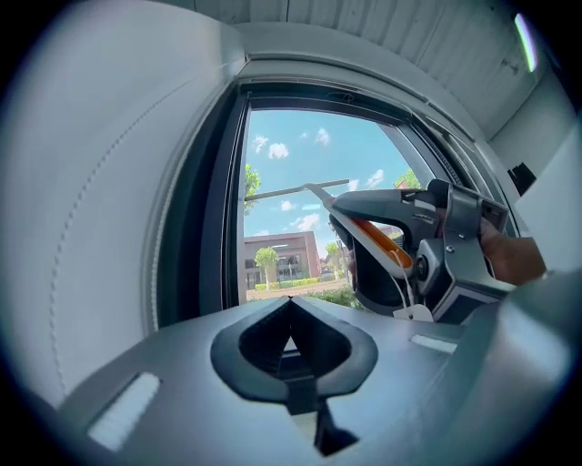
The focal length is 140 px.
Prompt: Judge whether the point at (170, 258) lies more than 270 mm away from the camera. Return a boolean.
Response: false

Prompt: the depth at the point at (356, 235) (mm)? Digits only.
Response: 126

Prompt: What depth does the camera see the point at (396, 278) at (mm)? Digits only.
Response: 93

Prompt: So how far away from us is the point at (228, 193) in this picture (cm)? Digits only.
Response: 19.3

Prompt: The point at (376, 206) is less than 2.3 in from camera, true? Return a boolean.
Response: false

